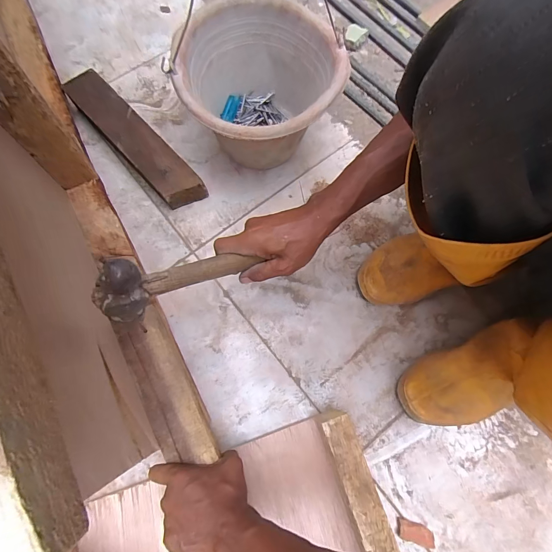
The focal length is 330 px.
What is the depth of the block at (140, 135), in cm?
57.1
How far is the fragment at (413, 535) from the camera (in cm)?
43.5
